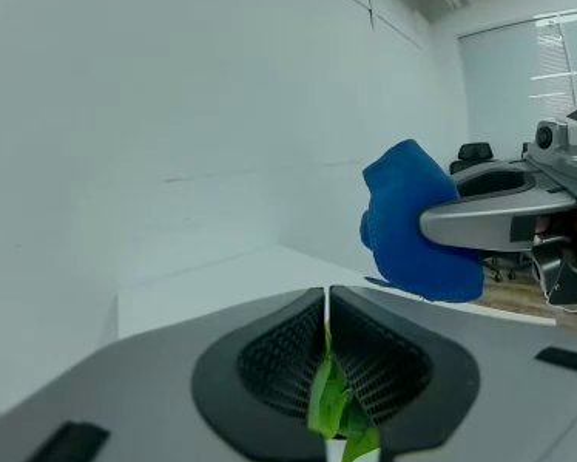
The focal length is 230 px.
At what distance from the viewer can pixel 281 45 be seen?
0.785m

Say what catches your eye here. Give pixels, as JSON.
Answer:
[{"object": "single green leaf", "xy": [332, 404]}]

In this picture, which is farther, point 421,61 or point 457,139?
point 457,139

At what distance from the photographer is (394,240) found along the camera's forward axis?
15.2 centimetres

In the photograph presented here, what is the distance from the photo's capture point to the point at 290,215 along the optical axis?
98.3 cm

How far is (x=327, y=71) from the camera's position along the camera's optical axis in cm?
95.0

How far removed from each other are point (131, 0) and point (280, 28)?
590 mm

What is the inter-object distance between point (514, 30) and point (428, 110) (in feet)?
4.229

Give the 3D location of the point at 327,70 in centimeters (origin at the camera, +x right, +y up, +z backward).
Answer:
(17.8, 77.7, -94.8)

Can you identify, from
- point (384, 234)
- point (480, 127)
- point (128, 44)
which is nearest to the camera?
point (384, 234)

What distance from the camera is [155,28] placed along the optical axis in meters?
0.525

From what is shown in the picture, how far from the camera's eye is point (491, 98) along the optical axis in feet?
4.872

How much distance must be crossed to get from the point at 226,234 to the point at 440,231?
0.773 metres

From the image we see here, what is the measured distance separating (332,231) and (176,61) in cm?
96.8

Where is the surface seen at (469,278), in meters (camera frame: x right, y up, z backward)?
(0.123, -0.039, -0.136)

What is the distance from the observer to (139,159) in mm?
622

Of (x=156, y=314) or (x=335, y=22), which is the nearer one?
(x=156, y=314)

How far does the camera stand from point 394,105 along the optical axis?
1.315 meters
